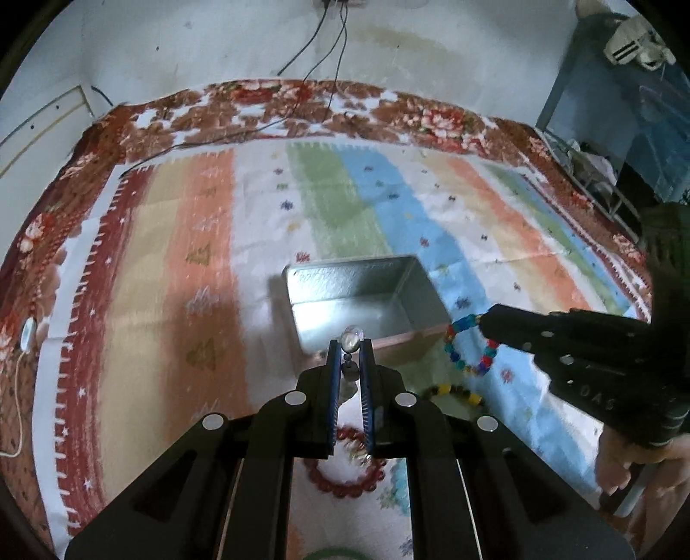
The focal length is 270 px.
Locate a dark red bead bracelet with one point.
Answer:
(345, 477)

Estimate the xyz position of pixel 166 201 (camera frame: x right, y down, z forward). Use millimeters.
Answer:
(-308, -140, 352)

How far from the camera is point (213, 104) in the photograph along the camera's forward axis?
1.938 feet

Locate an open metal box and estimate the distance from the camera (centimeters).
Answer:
(358, 297), 31.0 centimeters

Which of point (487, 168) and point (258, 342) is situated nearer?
point (258, 342)

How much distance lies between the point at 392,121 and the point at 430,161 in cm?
25.5

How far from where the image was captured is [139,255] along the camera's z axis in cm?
28.3

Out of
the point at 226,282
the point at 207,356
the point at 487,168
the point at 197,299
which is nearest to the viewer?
the point at 207,356

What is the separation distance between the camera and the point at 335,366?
0.098 m

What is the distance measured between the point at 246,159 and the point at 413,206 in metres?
0.344

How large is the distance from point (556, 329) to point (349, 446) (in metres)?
0.191

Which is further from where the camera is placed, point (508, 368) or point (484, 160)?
point (484, 160)

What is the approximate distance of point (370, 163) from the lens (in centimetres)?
53.5

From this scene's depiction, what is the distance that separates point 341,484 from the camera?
18.2 cm

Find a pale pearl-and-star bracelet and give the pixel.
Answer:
[352,338]

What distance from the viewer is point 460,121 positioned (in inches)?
31.33

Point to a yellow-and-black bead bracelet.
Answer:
(453,390)

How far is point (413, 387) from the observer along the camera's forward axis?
25.6 centimetres

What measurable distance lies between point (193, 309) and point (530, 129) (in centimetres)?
148.6

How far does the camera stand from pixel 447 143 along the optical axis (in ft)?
2.492

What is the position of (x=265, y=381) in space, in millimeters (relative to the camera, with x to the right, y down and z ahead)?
(-79, 91, 230)
